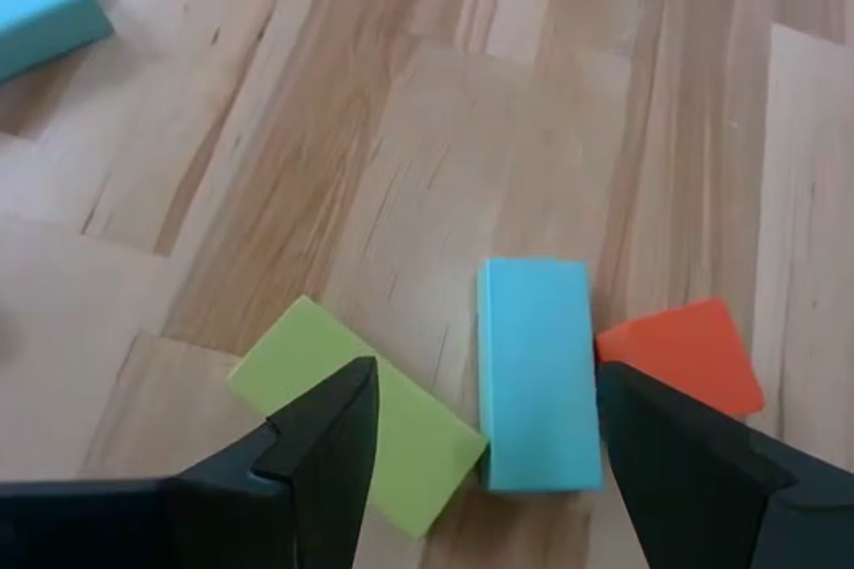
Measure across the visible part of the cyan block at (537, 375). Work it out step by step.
Physical size: about 6.1 cm
Edges: (531, 258), (543, 491)
Size in the image = sqrt((543 - 531)^2 + (491 - 258)^2) = 233 px
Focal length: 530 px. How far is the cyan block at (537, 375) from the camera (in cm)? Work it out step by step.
Distance = focal length * physical size / size in the image = 530 * 6.1 / 233 = 13.9 cm
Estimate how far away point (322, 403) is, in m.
0.083
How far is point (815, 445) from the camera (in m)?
0.160
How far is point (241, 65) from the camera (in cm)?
16.6
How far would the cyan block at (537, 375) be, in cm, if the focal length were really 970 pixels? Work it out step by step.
Distance = focal length * physical size / size in the image = 970 * 6.1 / 233 = 25.4 cm
